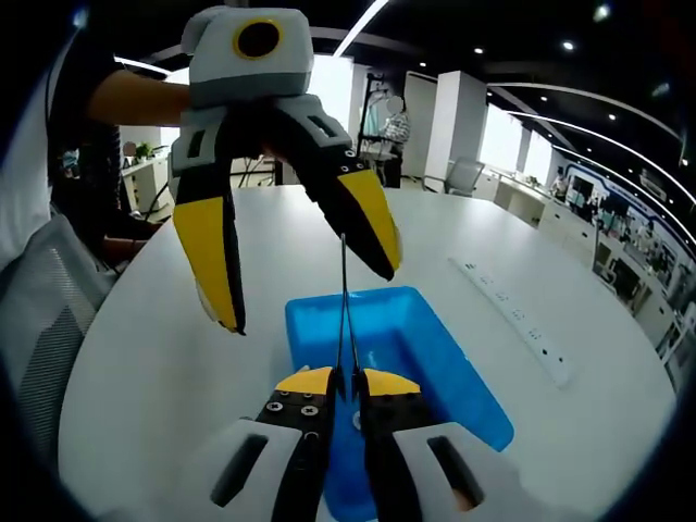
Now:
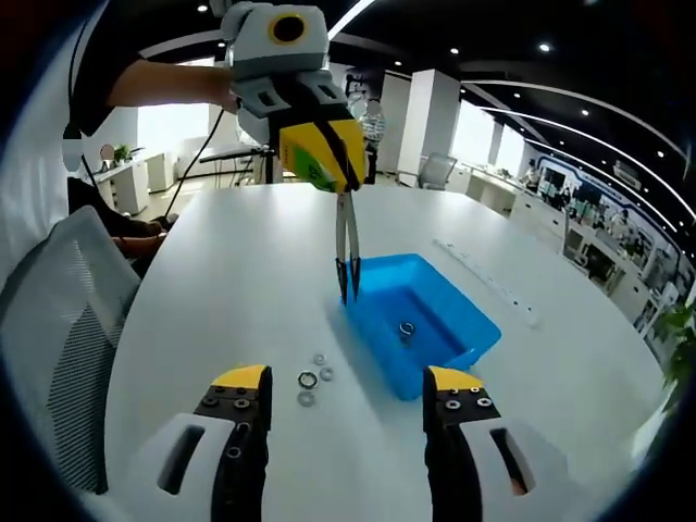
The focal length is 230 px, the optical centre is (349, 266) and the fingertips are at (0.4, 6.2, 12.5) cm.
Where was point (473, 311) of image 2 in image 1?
[479, 386]
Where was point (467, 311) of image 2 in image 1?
[471, 385]
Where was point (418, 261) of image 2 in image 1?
[413, 298]
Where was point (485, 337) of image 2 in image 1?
[496, 436]
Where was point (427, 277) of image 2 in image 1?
[424, 323]
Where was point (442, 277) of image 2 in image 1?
[442, 328]
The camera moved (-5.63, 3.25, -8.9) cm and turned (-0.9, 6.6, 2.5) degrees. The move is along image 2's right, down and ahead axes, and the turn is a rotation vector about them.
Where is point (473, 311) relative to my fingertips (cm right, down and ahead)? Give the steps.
In image 1: (479, 386)
Lens distortion: too large to triangulate
Depth ≈ 22.9 cm
Right of the camera ≈ 14.0 cm
Down from the camera ≈ 5.1 cm
From the fingertips = (right, down, depth) - fingertips = (14.0, 5.1, 22.9) - (0.4, 6.2, 12.5) = (13.6, -1.1, 10.4) cm
Is that point where the fingertips would close? no
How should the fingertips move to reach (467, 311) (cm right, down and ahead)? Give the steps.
In image 1: (471, 385)
Lens distortion: too large to triangulate
Depth ≈ 23.7 cm
Right of the camera ≈ 13.6 cm
Down from the camera ≈ 5.2 cm
From the fingertips = (right, down, depth) - fingertips = (13.6, 5.2, 23.7) - (0.4, 6.2, 12.5) = (13.2, -1.0, 11.2) cm
Is that point where the fingertips would close? no
